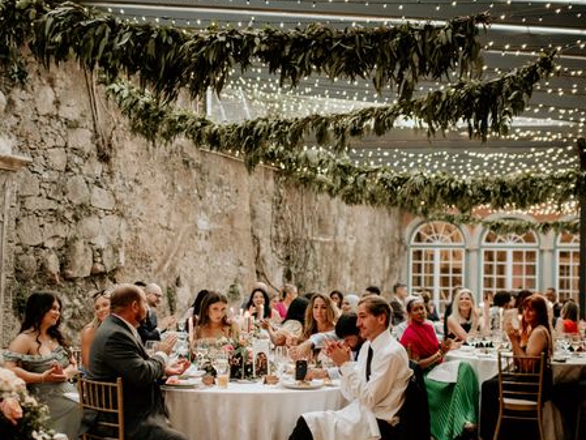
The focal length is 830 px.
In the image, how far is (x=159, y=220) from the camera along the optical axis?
34.4 ft

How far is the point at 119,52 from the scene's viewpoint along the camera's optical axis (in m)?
5.21

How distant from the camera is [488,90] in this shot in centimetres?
595

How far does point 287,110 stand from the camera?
1388cm

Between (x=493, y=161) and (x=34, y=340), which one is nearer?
(x=34, y=340)

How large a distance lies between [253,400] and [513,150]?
11.4 metres

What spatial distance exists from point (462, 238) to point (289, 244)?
33.6 ft

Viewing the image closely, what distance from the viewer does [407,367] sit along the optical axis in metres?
4.77

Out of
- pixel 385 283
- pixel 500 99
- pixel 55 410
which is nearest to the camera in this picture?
pixel 55 410

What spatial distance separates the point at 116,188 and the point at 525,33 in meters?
4.68

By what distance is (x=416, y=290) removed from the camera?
2348 centimetres

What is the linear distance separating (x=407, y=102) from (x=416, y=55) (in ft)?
1.99

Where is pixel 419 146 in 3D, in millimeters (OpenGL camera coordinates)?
(2248, 1298, -14828)

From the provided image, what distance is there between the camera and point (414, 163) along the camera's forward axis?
17.2m

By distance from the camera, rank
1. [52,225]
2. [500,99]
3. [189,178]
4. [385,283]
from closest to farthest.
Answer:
1. [500,99]
2. [52,225]
3. [189,178]
4. [385,283]

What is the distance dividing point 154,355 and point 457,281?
19.5m

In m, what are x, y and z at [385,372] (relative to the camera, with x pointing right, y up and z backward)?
(0.52, -0.87, -4.72)

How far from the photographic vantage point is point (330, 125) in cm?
806

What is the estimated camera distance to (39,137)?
816 centimetres

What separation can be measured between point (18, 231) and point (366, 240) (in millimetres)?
12800

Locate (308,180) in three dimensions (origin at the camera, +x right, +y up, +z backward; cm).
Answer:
(23, 58, -1234)

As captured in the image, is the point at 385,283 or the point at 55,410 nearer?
the point at 55,410

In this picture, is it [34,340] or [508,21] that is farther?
[508,21]
